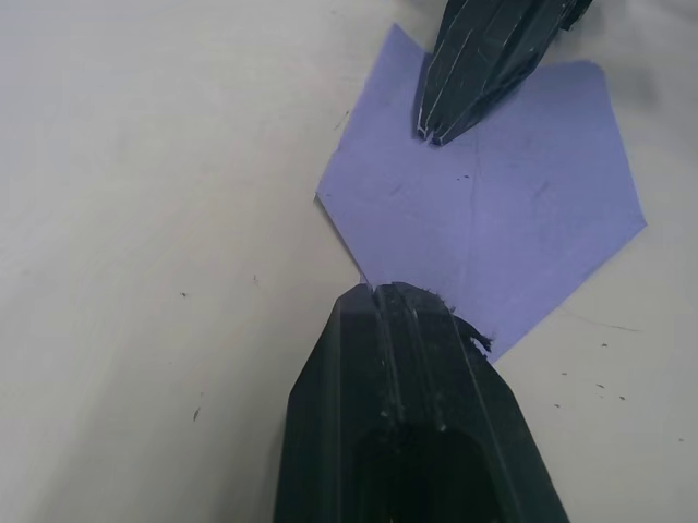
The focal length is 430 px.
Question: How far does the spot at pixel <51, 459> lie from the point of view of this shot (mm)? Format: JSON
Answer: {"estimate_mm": 80}

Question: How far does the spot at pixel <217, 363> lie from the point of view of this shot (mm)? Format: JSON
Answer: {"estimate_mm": 90}

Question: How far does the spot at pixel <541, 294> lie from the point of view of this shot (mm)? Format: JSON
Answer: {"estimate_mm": 99}

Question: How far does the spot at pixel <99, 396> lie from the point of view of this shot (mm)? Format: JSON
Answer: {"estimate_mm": 86}

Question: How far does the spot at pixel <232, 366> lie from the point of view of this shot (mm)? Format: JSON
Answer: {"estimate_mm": 90}

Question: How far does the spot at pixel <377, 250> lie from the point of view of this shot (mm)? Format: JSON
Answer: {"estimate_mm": 101}

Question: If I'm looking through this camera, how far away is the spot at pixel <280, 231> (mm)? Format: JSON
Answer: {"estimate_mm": 108}

